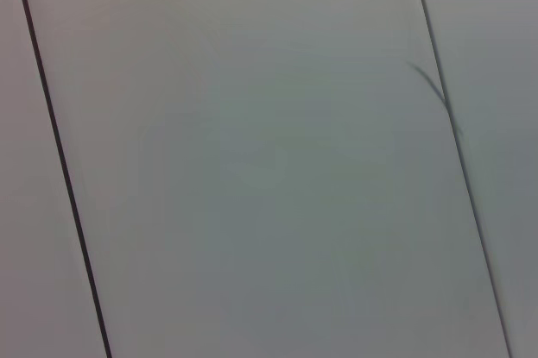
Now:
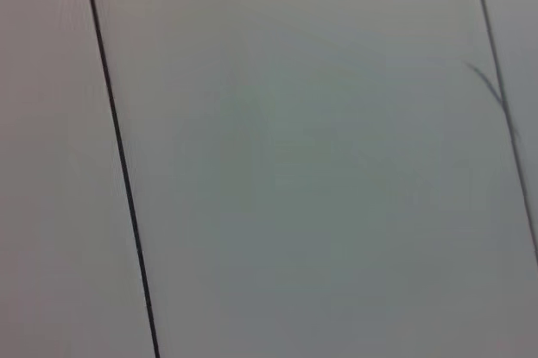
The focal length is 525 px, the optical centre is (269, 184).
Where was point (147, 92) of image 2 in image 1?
[87, 95]
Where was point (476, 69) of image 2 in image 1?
[419, 69]
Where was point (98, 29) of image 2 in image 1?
[34, 30]
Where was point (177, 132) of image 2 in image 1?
[120, 135]
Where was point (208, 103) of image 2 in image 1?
[152, 105]
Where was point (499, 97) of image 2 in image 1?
[442, 97]
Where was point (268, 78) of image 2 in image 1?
[213, 79]
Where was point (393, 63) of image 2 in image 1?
[339, 64]
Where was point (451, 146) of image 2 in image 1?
[396, 145]
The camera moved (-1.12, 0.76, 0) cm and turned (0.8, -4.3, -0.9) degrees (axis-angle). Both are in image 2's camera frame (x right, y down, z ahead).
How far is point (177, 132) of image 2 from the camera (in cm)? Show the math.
Same point in image 1: (120, 135)
Lens distortion: small
With the camera's turn undone = (120, 135) rotated by (-0.8, 4.3, 0.9) degrees = (163, 141)
Parallax in x = 163 - 177 = -14 px
Pixels from centre = 163 - 269 = -106 px
Depth = (focal length × move right - pixels from centre × move ahead) / parallax = (525 × (-1.12) - (-106) × 0) / (-14) = (-588 - 0) / (-14) = -588 / (-14) = 42.0 cm
